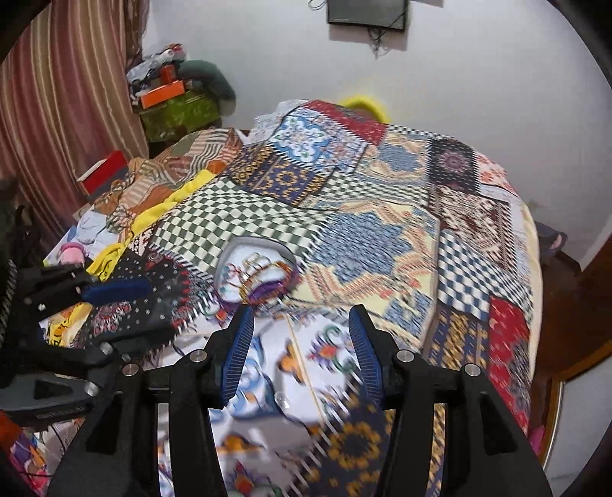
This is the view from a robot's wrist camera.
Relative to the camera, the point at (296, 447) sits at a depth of 13.7 centimetres.
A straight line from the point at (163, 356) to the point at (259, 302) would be 12.6 centimetres long.
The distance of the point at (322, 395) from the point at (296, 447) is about 5.0 centimetres.
